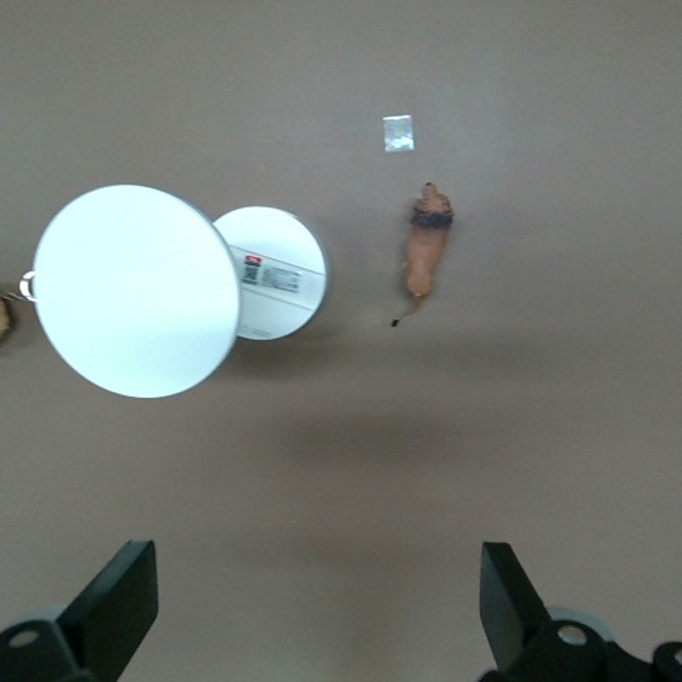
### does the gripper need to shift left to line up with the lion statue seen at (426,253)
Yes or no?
No.

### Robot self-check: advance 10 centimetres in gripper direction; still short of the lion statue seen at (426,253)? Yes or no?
Yes.

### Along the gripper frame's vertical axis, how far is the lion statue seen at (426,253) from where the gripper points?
Up 11.4 centimetres.

